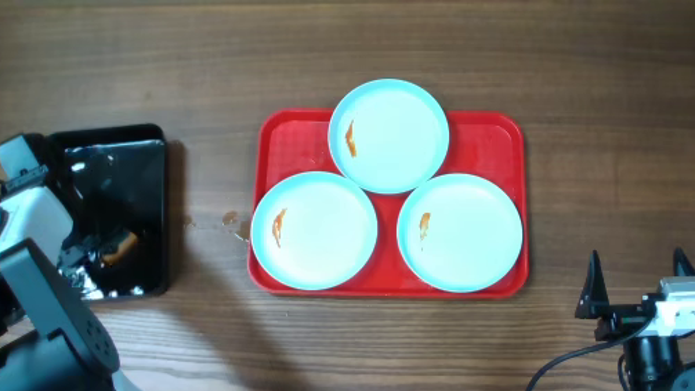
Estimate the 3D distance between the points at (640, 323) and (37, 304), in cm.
57.2
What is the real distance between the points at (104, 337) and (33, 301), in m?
0.065
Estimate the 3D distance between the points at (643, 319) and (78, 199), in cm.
63.9
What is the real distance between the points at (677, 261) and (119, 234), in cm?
71.3
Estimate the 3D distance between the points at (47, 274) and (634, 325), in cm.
56.2
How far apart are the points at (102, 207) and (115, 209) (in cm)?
1.6
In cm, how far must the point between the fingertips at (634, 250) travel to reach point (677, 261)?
5.1
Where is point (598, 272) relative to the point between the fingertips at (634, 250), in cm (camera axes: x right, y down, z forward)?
-5.2, 2.5, -2.9
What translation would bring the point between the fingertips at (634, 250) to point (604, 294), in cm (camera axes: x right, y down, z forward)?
-5.2, 4.8, -5.0
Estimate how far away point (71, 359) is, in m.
0.481
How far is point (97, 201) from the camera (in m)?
0.844
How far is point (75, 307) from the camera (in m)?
0.498
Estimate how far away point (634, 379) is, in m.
0.686
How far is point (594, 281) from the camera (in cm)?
70.7
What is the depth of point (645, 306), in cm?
68.5
